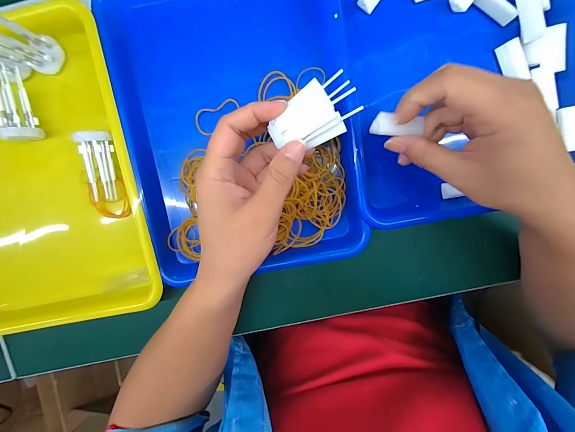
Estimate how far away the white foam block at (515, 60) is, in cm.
30.4
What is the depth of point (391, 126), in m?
0.243
